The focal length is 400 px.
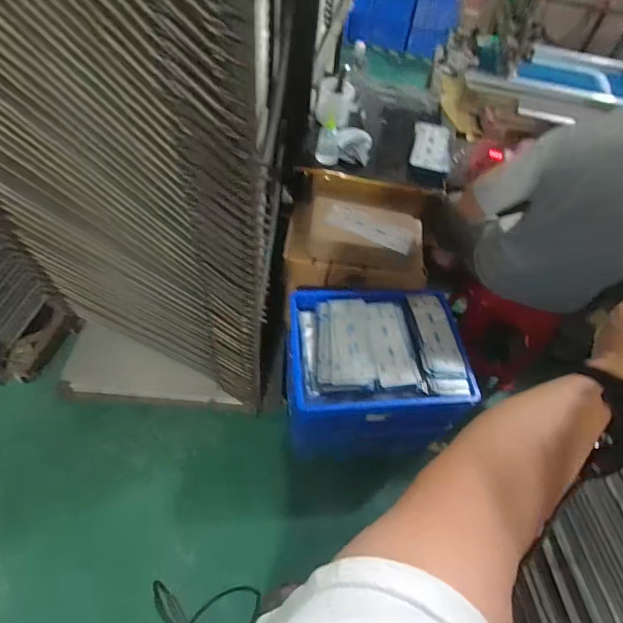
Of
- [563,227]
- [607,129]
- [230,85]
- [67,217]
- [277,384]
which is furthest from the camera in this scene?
[277,384]

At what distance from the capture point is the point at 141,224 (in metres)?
0.75

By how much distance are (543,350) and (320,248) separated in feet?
2.76

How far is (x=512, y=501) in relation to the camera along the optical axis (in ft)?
0.87

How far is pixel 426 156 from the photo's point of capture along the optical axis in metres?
1.27

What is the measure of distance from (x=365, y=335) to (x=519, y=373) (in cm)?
69.8

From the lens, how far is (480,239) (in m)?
1.28

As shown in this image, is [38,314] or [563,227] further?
[38,314]

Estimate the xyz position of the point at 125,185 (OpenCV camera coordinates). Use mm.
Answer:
(-312, -212, 678)

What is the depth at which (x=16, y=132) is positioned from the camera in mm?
603

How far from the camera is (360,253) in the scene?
4.031 ft

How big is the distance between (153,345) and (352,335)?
1.879 ft

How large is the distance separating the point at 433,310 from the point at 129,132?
936 mm

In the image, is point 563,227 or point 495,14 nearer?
point 563,227

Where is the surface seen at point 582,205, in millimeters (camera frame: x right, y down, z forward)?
(742, -290, 1104)

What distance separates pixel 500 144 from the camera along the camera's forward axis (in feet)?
4.40

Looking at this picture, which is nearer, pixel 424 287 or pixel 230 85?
pixel 230 85

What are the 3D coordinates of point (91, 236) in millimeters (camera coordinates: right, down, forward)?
(-432, -148, 792)

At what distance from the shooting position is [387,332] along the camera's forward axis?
1191mm

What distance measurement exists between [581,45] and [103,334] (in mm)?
1997

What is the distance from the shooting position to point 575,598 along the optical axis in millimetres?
521

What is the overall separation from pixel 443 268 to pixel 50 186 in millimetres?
1417

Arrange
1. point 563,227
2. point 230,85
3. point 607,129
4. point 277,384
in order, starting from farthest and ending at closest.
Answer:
point 277,384 > point 563,227 > point 607,129 > point 230,85
